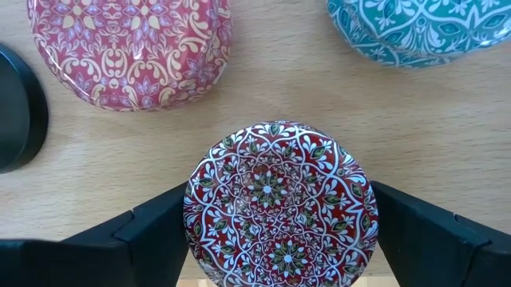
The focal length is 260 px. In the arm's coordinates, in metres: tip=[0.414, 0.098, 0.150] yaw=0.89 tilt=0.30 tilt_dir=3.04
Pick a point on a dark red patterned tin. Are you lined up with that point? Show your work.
Dark red patterned tin: at (279, 202)
Spot straight below the gripper: (281, 190)
Gap right in the picture ≈ 0.002 m
Gap up in the picture ≈ 0.005 m, after correcting for the viewing angle (in raw pixels, the point is below the landing spot)
Picture right, in the arm's axes = (cos(yaw), sin(yaw)) = (cos(0.89), sin(0.89)) = (0.629, 0.777)
Picture up, in the arm's axes = (-sin(yaw), cos(yaw)) = (-0.777, 0.629)
Move = gap right × picture right + gap up × picture up = 0.002 × (0.629, 0.777) + 0.005 × (-0.777, 0.629) = (-0.003, 0.005) m
Target = tip + move = (0.414, 0.098) + (-0.003, 0.005) = (0.411, 0.103) m
Distance to move = √((-0.003)² + 0.005²) = 0.006 m
Lined up (within 0.02 m)? 0.006 < 0.02, so yes
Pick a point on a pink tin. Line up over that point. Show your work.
Pink tin: at (131, 48)
Spot straight below the gripper: (281, 190)
Gap right in the picture ≈ -0.044 m
Gap up in the picture ≈ 0.052 m
Picture right, in the arm's axes = (cos(yaw), sin(yaw)) = (cos(0.89), sin(0.89)) = (0.629, 0.777)
Picture up, in the arm's axes = (-sin(yaw), cos(yaw)) = (-0.777, 0.629)
Move = gap right × picture right + gap up × picture up = -0.044 × (0.629, 0.777) + 0.052 × (-0.777, 0.629) = (-0.068, -0.001) m
Target = tip + move = (0.414, 0.098) + (-0.068, -0.001) = (0.346, 0.097) m
Distance to move = √((-0.068)² + (-0.001)²) = 0.068 m
Lined up before the move (within 0.02 m)? 0.068 ≥ 0.02, so no
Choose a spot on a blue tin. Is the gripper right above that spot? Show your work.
Blue tin: at (415, 29)
Spot straight below the gripper: (281, 190)
Gap right in the picture ≈ 0.038 m
Gap up in the picture ≈ 0.054 m
Picture right, in the arm's axes = (cos(yaw), sin(yaw)) = (cos(0.89), sin(0.89)) = (0.629, 0.777)
Picture up, in the arm's axes = (-sin(yaw), cos(yaw)) = (-0.777, 0.629)
Move = gap right × picture right + gap up × picture up = 0.038 × (0.629, 0.777) + 0.054 × (-0.777, 0.629) = (-0.018, 0.063) m
Target = tip + move = (0.414, 0.098) + (-0.018, 0.063) = (0.396, 0.161) m
Distance to move = √((-0.018)² + 0.063²) = 0.066 m
Lined up (within 0.02 m)? 0.066 ≥ 0.02, so no
